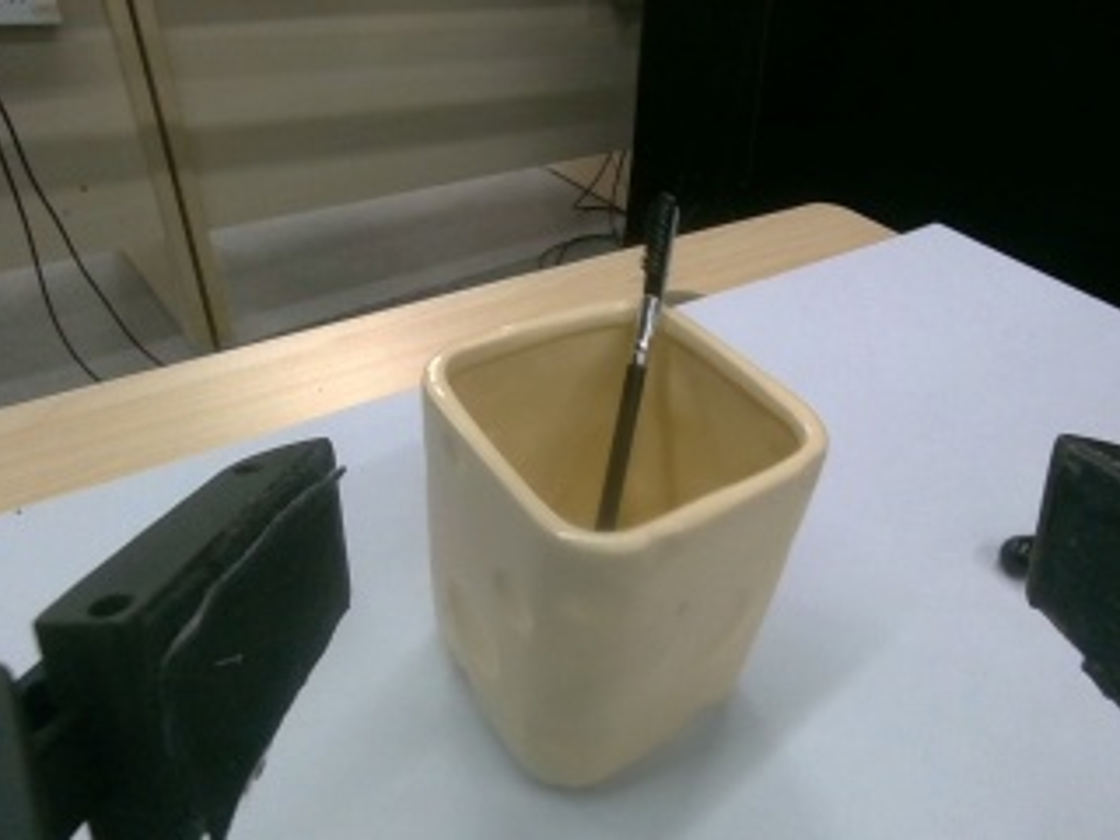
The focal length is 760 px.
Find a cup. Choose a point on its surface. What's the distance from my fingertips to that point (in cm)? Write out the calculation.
Where the fingertips would meet: pixel (674, 470), depth: about 11.4 cm
Cup: pixel (600, 621), depth: about 16.3 cm
Ahead = object depth - fingertip depth = 16.3 - 11.4 = 4.9 cm
Right of the fingertips: about -1.2 cm
Down from the fingertips: about 3.6 cm
Straight-line distance = sqrt(ahead^2 + right^2 + down^2) = sqrt(4.9^2 + (-1.2)^2 + 3.6^2) = 6.2 cm
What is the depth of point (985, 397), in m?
0.406
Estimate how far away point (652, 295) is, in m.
0.217
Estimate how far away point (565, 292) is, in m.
0.483
